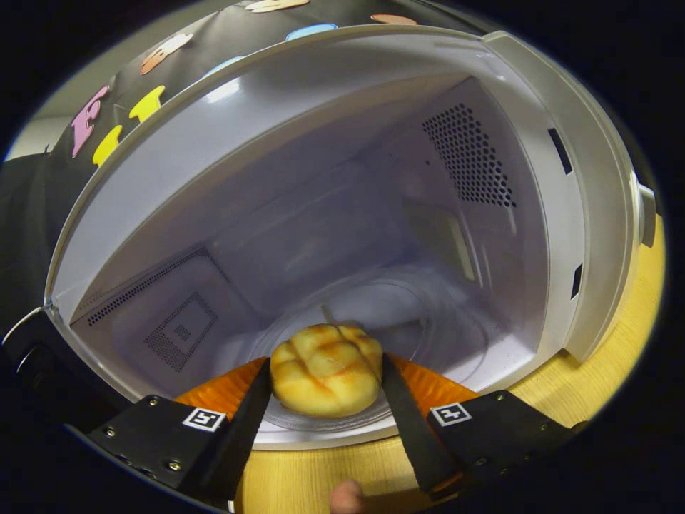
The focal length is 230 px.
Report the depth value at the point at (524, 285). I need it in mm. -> Roughly 106 mm.
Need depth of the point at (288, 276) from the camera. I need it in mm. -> Roughly 302 mm.
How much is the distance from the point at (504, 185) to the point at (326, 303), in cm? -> Roughly 23.2 cm.
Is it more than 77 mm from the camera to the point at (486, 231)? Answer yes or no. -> Yes.
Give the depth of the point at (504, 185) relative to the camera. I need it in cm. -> Roughly 8.9 cm.
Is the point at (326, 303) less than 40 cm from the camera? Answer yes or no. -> Yes.
